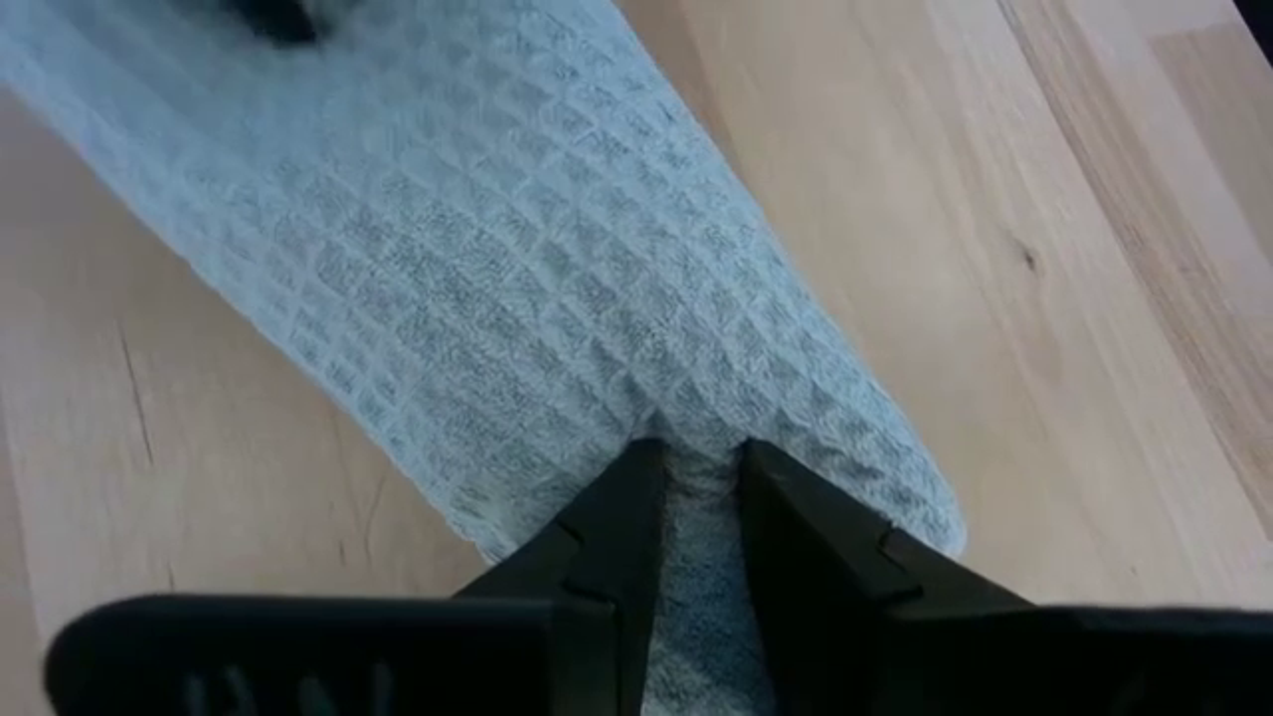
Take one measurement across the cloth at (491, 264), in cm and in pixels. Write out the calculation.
Actual span ≈ 7.6 cm
Edge pixels: (347, 409), (669, 87)
Span in the image = √((669 - 347)² + (409 - 87)²) = 455 px
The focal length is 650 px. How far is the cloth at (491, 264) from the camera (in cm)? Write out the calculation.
Distance from the camera = focal length · actual span / span in the image = 650 · 7.6 / 455 = 10.9 cm
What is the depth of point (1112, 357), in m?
0.14
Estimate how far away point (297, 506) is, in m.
0.10
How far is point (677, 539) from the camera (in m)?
0.10
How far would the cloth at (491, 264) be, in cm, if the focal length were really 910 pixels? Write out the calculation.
Distance from the camera = focal length · actual span / span in the image = 910 · 7.6 / 455 = 15.2 cm
